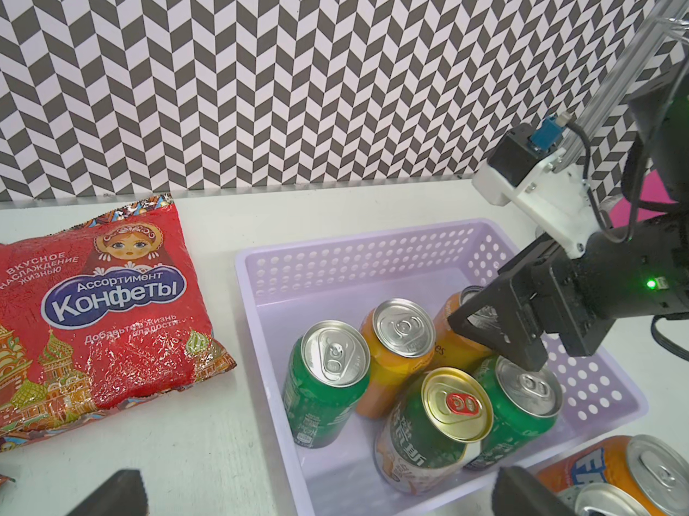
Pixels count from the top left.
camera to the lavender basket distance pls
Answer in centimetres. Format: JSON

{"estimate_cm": 45}

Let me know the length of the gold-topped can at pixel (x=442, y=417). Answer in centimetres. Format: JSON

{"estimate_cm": 11}

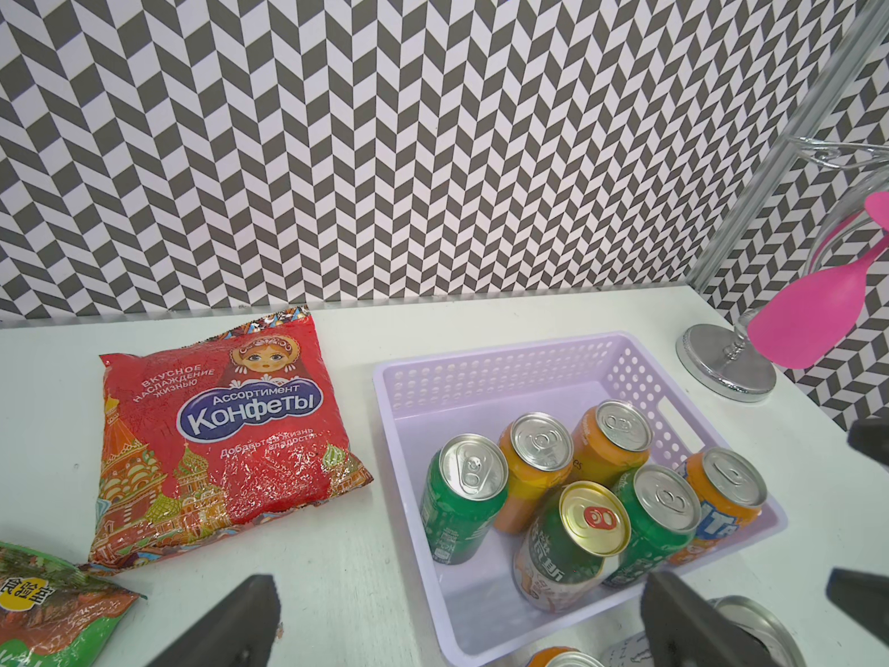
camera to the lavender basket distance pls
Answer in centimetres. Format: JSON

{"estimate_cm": 47}

